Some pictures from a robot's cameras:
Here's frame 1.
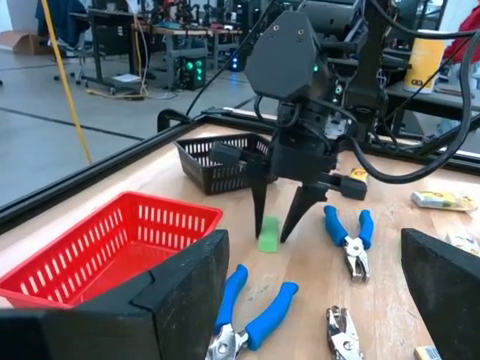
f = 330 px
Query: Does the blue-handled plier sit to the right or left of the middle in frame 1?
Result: Right.
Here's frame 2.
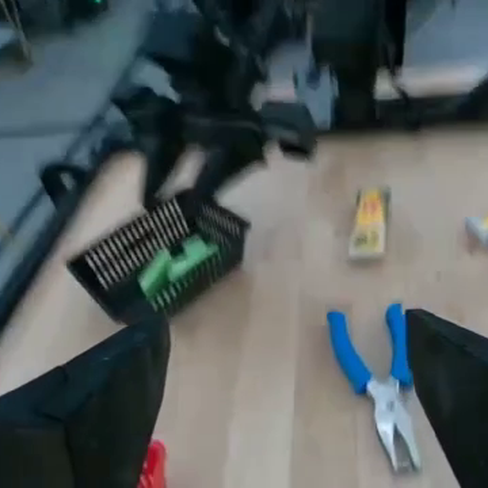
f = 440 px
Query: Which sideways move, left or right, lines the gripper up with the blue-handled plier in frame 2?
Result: Right.
